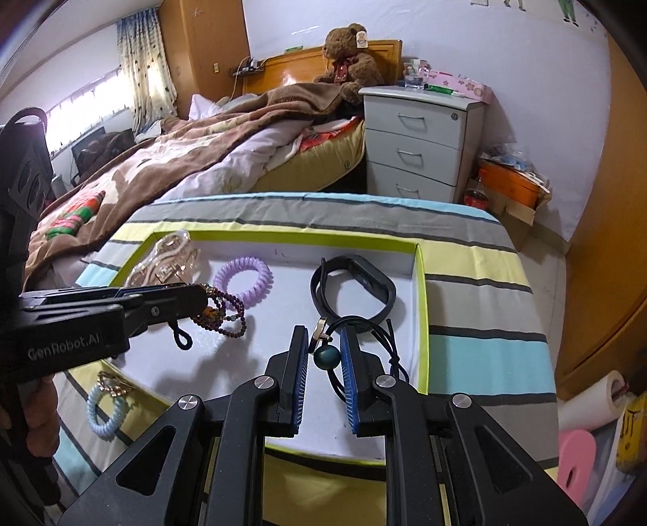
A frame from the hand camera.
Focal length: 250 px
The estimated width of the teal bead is 1.2cm.
